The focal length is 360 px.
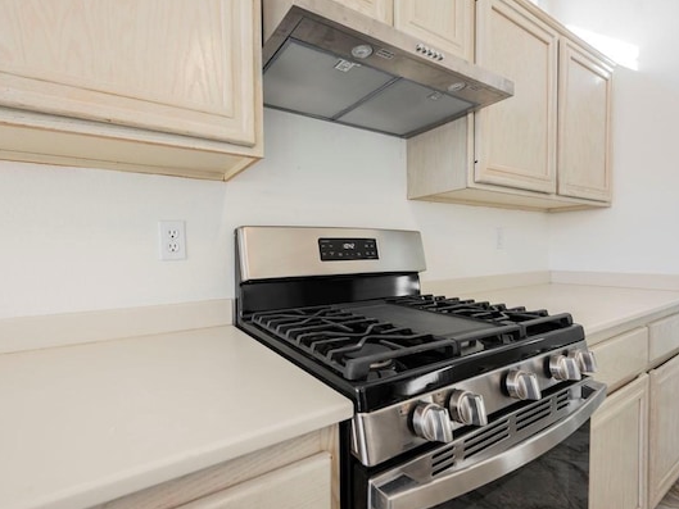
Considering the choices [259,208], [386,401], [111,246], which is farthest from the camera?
[259,208]

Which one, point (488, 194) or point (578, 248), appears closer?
point (488, 194)

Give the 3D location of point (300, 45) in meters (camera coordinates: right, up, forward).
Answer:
(-0.09, 0.49, 0.86)

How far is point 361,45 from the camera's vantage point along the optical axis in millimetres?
869

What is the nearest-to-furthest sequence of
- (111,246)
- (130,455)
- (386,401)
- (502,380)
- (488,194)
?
(130,455) → (386,401) → (502,380) → (111,246) → (488,194)

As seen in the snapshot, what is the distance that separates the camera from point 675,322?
1.56 m

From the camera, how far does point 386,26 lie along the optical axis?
0.86m

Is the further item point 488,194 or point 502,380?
point 488,194

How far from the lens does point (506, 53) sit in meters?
1.40

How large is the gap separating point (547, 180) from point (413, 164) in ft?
1.94

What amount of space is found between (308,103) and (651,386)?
1.61 meters

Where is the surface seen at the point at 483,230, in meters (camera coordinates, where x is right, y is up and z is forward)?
(0.71, 0.12, 1.84)

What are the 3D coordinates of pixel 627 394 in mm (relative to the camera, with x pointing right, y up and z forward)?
(949, -465, 1229)

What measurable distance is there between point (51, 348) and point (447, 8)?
1503mm

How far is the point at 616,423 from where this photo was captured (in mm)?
1175

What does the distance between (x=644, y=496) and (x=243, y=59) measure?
6.47 feet

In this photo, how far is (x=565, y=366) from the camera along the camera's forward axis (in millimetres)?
839

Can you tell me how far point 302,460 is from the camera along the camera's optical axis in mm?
521

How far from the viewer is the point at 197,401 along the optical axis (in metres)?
0.54

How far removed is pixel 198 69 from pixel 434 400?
2.61 feet

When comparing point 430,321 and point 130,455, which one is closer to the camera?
point 130,455

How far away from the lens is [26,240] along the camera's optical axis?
0.81 metres

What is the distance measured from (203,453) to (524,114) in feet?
5.28
